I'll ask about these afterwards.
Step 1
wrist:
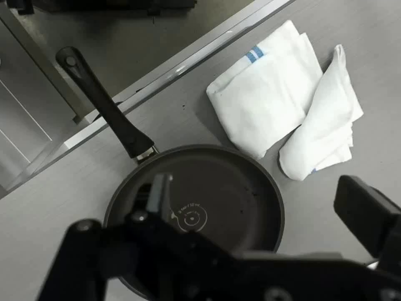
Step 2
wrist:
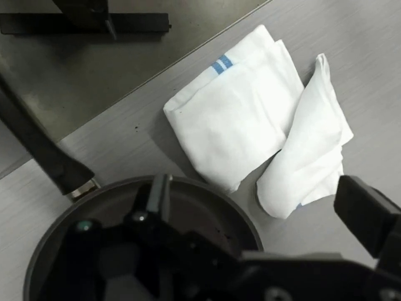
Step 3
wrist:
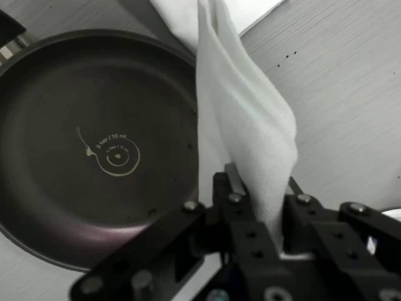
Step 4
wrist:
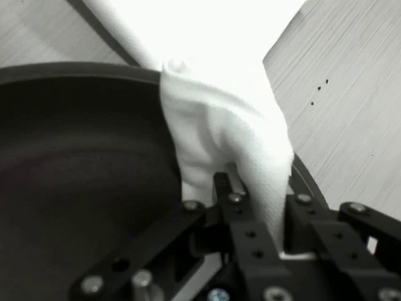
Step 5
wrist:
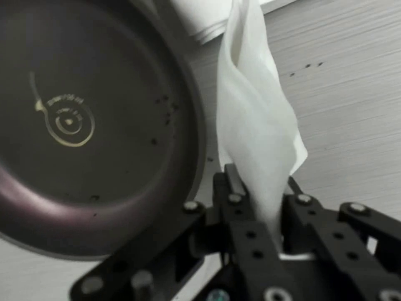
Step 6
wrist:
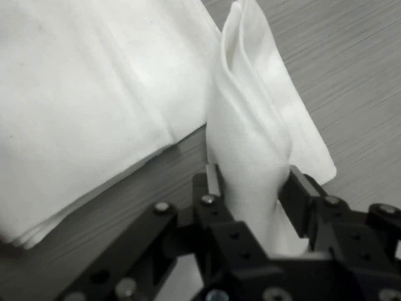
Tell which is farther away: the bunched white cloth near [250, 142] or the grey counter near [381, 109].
The grey counter.
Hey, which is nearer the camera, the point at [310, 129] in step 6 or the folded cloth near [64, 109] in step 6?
Pretty sure it's the folded cloth near [64, 109] in step 6.
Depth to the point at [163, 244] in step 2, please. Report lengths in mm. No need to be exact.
It's roughly 96 mm from the lens.
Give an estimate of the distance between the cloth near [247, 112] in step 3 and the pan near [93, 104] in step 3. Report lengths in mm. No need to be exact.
285 mm
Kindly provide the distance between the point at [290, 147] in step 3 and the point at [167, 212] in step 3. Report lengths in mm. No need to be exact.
It comes to 343 mm.
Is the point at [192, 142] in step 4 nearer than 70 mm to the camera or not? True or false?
false
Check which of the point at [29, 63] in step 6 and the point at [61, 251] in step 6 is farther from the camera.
Farther: the point at [61, 251] in step 6
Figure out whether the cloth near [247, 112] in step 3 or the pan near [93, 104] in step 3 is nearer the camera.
the cloth
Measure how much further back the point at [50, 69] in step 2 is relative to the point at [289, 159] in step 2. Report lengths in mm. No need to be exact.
780 mm, approximately.
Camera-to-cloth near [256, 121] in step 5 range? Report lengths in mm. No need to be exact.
139 mm from the camera.
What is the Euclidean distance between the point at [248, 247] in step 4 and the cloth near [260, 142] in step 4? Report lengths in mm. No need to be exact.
About 55 mm.
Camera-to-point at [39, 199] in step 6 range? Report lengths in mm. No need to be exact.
Looks like 195 mm.
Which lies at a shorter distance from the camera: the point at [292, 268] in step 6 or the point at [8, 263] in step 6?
That would be the point at [292, 268] in step 6.
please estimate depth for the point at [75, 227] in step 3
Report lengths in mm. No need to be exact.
The camera is 418 mm from the point at [75, 227] in step 3.
